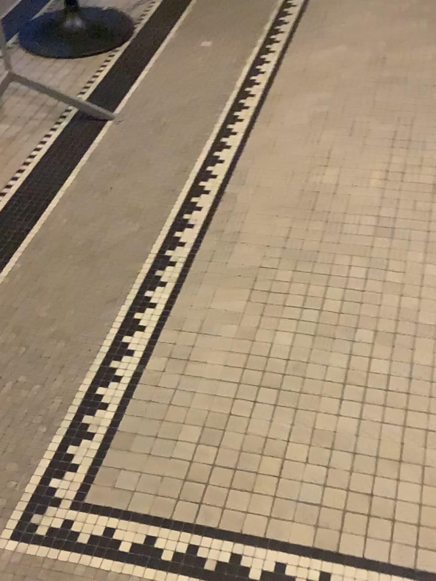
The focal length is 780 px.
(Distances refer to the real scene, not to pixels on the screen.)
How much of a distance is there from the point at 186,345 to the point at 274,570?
1.90 feet

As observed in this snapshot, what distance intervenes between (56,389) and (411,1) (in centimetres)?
226

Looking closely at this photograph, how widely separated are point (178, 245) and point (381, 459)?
2.65ft

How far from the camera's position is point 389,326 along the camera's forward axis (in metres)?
1.75

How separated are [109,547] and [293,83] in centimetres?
178

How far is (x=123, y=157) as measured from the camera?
2.35 metres

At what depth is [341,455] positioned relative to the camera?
1484 mm

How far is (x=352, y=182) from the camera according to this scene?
7.16 feet

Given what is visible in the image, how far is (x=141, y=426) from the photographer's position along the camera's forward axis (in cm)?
157

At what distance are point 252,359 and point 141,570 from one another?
0.54 meters

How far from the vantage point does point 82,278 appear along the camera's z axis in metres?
1.93

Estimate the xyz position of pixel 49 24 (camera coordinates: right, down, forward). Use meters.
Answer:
(-0.65, -1.02, 3.08)

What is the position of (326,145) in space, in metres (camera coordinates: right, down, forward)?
(0.32, -0.43, 2.33)

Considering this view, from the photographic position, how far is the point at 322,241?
1.99 m

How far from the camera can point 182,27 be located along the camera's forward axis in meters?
3.03

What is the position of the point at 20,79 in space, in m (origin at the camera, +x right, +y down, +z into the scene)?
(-0.65, -0.70, 2.65)

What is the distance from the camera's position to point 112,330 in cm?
179
